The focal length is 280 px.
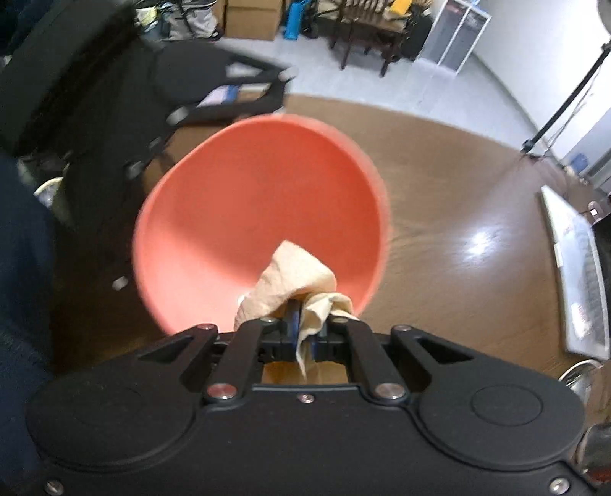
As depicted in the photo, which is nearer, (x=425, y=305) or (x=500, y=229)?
(x=425, y=305)

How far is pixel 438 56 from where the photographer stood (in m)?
2.114

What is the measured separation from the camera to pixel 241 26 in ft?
5.568

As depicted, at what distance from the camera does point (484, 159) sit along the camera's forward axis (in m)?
0.463

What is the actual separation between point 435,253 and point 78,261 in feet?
1.374

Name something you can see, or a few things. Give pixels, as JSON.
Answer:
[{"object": "crumpled beige cloth", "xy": [294, 282]}, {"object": "laptop", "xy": [581, 275]}]

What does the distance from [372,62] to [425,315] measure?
2.365 metres

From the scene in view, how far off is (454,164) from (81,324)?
0.567 m

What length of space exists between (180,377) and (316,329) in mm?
57

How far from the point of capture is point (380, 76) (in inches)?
72.30

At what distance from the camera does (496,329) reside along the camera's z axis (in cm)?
29.9

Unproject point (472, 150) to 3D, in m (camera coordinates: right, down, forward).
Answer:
(0.314, -0.202, 0.463)

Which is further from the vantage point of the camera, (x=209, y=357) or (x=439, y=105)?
(x=439, y=105)

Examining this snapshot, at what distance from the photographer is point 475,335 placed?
0.290 m

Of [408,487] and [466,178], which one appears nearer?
[408,487]

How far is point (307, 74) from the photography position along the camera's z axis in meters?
1.643

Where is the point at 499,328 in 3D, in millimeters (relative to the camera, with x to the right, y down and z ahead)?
(244, 94, 300)

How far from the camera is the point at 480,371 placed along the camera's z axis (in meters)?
0.060
